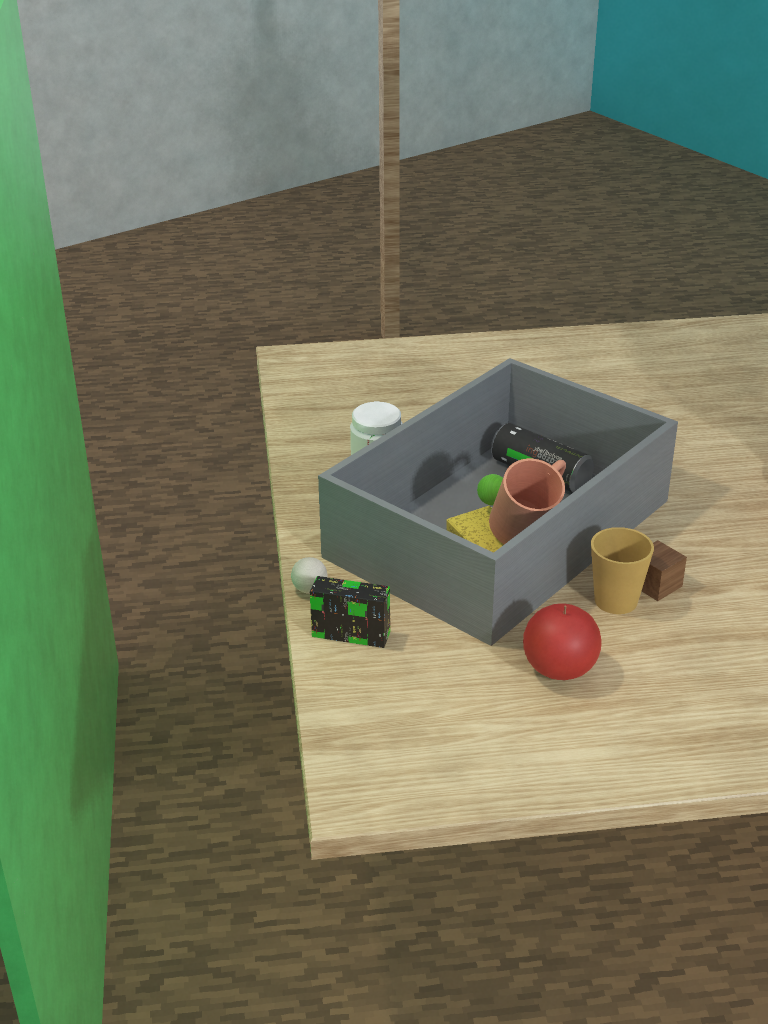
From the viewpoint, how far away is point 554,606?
1477 mm

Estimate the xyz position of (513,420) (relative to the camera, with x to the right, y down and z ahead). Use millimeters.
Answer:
(178, -126, 1879)

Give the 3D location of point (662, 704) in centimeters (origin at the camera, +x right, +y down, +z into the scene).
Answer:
(29.7, 20.5, 145.8)

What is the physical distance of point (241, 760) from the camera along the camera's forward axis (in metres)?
2.275

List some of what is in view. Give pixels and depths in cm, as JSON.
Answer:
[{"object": "mug", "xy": [529, 491], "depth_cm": 165.5}, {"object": "cube", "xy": [664, 572], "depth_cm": 158.2}]

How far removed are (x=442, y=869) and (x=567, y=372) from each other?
2.551ft

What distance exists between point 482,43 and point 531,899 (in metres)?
3.308

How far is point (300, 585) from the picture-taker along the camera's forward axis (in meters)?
1.598

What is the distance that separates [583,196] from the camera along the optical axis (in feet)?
14.124

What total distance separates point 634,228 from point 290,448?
8.185ft

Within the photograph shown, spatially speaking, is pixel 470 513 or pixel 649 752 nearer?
pixel 649 752

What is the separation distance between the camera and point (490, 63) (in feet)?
15.144

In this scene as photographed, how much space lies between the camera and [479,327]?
356.7cm

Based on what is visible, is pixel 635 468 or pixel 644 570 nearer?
pixel 644 570

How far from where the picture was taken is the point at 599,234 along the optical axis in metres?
4.059

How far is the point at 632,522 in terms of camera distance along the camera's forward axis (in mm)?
1714

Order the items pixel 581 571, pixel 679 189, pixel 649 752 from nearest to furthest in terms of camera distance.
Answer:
pixel 649 752 → pixel 581 571 → pixel 679 189

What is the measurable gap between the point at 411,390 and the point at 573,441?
0.300m
